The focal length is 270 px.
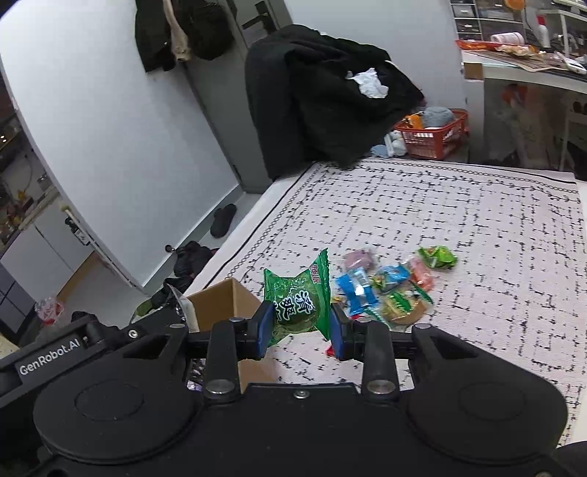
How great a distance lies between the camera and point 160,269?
4.518ft

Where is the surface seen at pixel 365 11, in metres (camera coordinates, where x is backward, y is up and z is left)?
(-0.691, 0.814, -0.227)

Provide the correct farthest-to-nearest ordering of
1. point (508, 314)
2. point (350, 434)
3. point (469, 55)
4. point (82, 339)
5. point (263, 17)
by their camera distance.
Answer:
point (263, 17)
point (469, 55)
point (508, 314)
point (82, 339)
point (350, 434)

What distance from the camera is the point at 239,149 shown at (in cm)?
157.6

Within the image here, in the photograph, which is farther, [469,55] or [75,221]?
[75,221]

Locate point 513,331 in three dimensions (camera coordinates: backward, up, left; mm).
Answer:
(-249, -110, -260)

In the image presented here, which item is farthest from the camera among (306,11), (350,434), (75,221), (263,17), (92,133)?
(75,221)

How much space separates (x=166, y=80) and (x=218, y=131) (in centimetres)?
47.7

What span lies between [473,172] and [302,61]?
46.0 centimetres

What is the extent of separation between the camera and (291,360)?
13.93 inches

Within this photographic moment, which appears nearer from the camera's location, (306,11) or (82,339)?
(82,339)

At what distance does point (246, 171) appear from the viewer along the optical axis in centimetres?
169.3

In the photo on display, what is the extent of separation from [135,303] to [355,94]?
4.937 feet

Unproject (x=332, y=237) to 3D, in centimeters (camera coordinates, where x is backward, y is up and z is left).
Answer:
(-50.1, 0.9, -5.7)

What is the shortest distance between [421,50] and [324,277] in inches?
38.11

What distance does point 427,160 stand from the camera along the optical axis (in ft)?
1.865

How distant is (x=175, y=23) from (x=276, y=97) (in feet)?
3.024

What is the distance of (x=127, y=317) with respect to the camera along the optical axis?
127.2 centimetres

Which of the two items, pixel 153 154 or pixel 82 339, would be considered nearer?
pixel 82 339

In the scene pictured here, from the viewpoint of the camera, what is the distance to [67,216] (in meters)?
1.179

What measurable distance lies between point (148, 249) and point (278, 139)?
1083mm

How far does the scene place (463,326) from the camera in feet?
0.936

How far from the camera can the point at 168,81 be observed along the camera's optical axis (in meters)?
1.222
